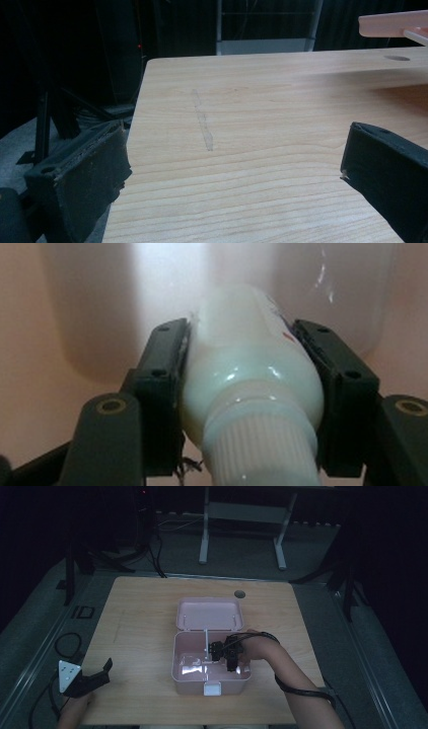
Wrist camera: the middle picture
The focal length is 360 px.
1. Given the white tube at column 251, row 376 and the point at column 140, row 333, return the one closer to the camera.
The white tube at column 251, row 376
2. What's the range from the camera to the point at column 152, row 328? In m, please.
0.155 m
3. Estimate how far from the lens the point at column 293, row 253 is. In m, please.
0.141 m
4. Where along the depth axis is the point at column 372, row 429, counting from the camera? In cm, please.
7.6 cm
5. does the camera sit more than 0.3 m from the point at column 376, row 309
No
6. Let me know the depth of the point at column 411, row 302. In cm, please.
14.9 cm
